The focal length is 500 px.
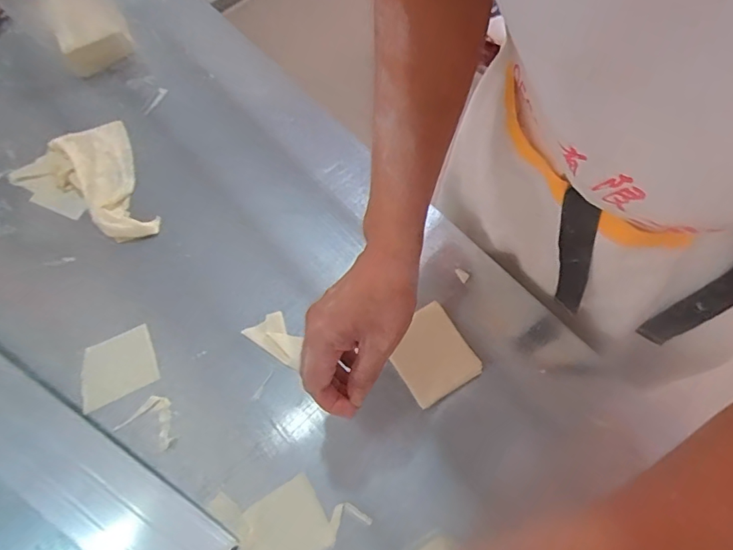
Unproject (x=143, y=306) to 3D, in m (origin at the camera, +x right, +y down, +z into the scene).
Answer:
(-0.273, 0.039, 0.658)

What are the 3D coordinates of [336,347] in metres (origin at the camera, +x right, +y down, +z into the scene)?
(-0.023, 0.057, 0.402)

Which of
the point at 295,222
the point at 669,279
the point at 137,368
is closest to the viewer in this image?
the point at 669,279

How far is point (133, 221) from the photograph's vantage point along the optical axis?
28.10 inches

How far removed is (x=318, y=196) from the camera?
70.2 cm

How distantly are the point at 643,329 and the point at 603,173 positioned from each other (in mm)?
314

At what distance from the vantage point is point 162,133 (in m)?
0.790

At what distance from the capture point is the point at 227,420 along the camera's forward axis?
0.574 meters

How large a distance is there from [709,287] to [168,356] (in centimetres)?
58.0

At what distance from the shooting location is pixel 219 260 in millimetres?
684

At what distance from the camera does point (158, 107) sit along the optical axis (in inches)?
31.96

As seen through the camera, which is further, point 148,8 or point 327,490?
point 148,8

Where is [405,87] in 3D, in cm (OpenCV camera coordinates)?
(3.0, -14.3, 38.0)

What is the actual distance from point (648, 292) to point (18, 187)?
0.835 metres

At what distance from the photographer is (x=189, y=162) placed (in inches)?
30.72

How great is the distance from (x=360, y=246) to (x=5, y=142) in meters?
0.578

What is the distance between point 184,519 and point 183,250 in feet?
1.088

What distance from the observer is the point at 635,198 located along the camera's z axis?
0.924ft

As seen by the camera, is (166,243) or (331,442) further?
(166,243)

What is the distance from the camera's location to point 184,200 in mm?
740

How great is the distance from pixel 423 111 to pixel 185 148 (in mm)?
517

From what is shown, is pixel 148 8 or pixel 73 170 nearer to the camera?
pixel 73 170

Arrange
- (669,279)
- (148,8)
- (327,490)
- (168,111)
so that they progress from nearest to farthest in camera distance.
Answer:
(669,279)
(327,490)
(168,111)
(148,8)
